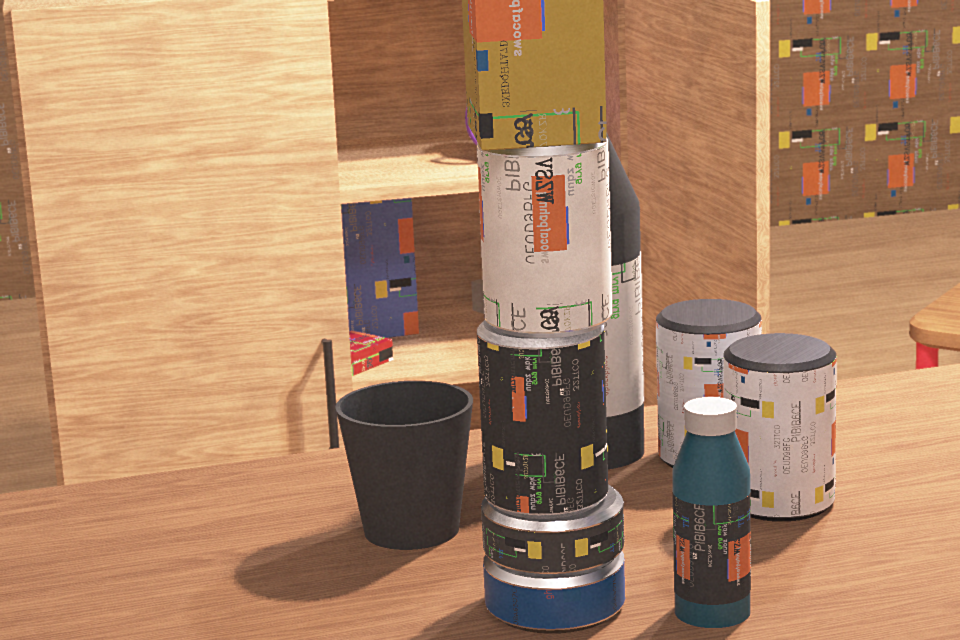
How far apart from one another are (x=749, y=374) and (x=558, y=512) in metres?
0.204

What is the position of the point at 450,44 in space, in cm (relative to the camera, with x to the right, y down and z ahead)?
(-3.7, -34.9, 248.3)

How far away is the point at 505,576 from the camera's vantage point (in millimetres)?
1155

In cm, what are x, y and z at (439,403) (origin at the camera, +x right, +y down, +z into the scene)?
(-2.7, 5.6, 132.0)

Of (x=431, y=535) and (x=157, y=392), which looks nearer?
(x=431, y=535)

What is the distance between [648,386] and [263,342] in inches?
17.88

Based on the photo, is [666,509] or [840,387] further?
[840,387]

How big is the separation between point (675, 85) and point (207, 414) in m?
0.648

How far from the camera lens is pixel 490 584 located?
1.167 metres

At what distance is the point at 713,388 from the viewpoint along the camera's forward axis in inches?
53.53

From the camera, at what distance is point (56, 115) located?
6.941 ft

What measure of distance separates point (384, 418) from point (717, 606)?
0.288 metres

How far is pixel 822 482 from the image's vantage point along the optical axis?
1295 mm

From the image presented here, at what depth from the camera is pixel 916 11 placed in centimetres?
468.7

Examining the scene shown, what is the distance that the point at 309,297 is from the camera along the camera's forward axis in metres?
2.230

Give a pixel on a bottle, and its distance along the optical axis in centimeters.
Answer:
[711,518], 113.1 centimeters

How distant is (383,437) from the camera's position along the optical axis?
4.089 feet

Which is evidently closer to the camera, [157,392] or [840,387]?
[840,387]
